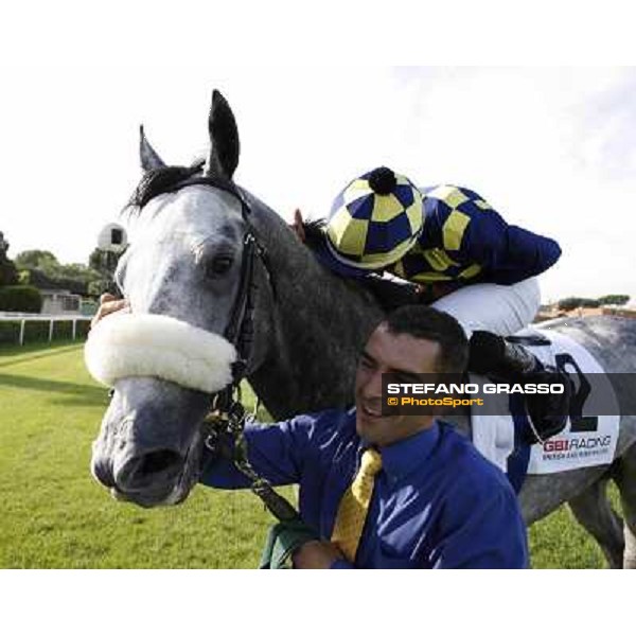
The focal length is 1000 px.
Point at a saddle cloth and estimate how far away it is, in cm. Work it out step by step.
Position in the image: (567, 439)
Opposite edges: (505, 472), (589, 353)
Apparent size = √((589 - 505)² + (472 - 353)²) = 146 px
Actual size ≈ 45.4 cm
Distance = focal length · actual size / apparent size = 1000 · 45.4 / 146 = 311.0 cm
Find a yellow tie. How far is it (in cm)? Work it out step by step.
Position in the image: (356, 506)
Opposite edges: (342, 552), (372, 448)
Apparent size = √((372 - 342)² + (552 - 448)²) = 108 px
Actual size ≈ 23.0 cm
Distance = focal length · actual size / apparent size = 1000 · 23.0 / 108 = 213.0 cm
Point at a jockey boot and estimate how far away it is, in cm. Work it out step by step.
Position in the image: (523, 374)
Opposite edges: (474, 332), (565, 423)
Apparent size = √((565 - 474)² + (423 - 332)²) = 129 px
Actual size ≈ 36.1 cm
Distance = focal length · actual size / apparent size = 1000 · 36.1 / 129 = 279.8 cm
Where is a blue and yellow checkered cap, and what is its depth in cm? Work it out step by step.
Position in the image: (374, 219)
Opposite edges: (339, 261), (408, 179)
Apparent size = √((408 - 339)² + (261 - 179)²) = 107 px
Actual size ≈ 28.2 cm
Distance = focal length · actual size / apparent size = 1000 · 28.2 / 107 = 263.6 cm
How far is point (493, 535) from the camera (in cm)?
192.3
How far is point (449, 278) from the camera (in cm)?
288.4
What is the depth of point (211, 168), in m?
2.446
